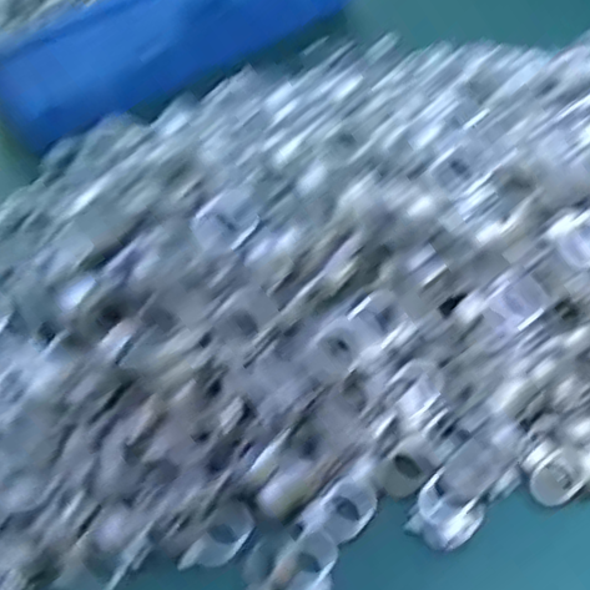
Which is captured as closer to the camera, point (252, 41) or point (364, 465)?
point (364, 465)

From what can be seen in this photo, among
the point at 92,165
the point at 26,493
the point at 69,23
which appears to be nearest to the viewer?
the point at 26,493

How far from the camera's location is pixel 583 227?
0.369 meters

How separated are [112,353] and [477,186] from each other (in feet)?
0.622

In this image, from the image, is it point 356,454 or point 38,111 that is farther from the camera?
point 38,111

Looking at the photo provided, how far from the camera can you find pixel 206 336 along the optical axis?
0.381 m

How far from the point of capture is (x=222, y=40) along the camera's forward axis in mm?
615

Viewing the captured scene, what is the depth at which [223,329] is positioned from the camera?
38.4 centimetres

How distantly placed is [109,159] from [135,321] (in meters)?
0.159

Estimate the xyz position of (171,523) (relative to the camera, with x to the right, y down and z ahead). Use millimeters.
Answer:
(-61, 115, 393)

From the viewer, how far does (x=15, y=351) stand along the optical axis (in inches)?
15.87

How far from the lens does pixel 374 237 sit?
0.387 meters

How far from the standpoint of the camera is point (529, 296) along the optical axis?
38.0 cm

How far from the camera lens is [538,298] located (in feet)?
1.242

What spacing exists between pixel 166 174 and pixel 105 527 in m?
0.175

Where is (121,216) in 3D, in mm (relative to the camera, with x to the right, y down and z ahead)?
(-80, -35, 406)

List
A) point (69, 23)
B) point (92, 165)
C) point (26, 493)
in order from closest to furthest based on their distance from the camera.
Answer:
1. point (26, 493)
2. point (92, 165)
3. point (69, 23)

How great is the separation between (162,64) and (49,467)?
332 millimetres

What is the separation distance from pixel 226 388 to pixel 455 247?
0.427 feet

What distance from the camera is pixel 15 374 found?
398mm

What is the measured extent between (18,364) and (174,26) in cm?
30.5

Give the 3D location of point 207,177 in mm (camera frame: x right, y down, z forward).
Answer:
(-41, -56, 414)

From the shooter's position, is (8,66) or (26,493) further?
(8,66)
